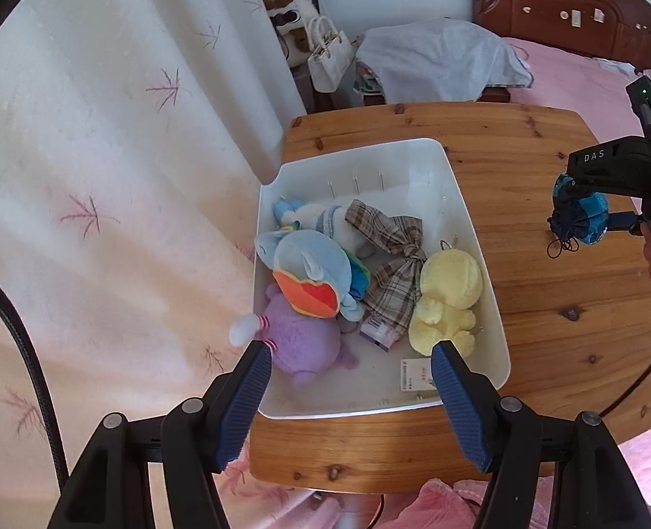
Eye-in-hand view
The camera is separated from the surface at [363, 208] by 32.4 centimeters.
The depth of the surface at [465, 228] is 28.1 centimeters.
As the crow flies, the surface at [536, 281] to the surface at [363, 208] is 22.9 centimeters.
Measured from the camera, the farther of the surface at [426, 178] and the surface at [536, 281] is the surface at [426, 178].
